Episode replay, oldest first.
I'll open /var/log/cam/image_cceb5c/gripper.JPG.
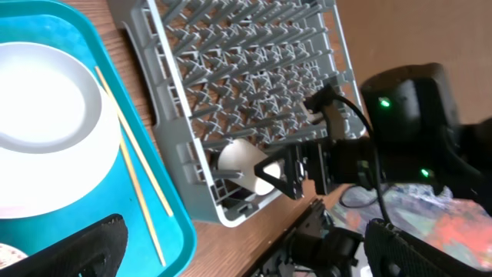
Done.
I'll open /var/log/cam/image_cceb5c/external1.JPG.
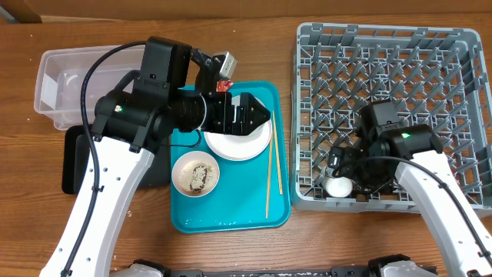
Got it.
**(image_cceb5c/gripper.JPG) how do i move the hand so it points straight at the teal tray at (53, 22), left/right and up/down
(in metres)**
left: 0.25 meters, then up: 0.07 meters

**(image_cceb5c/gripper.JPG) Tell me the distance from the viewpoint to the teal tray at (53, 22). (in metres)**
about 0.32 meters

